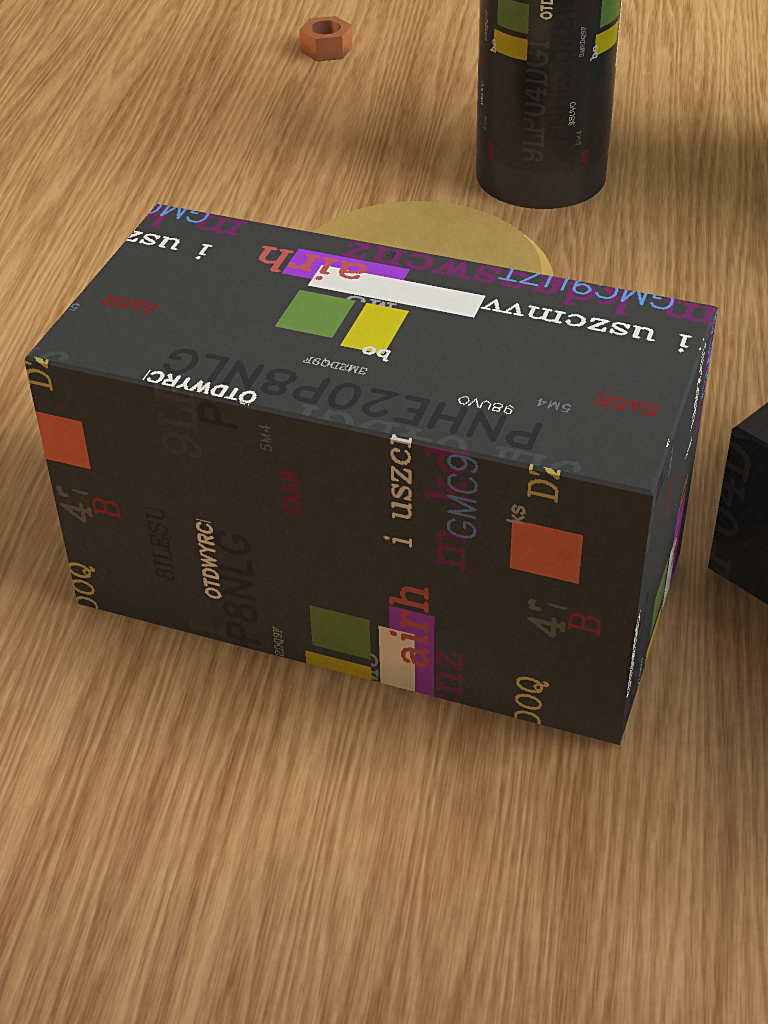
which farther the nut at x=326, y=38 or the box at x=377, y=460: The nut
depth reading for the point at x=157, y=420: 36.4 cm
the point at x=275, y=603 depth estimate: 39.3 cm
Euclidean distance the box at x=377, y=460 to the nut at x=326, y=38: 34.9 cm
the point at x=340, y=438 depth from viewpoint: 34.7 cm
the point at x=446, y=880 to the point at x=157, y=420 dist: 12.5 cm
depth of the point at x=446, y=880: 35.7 cm
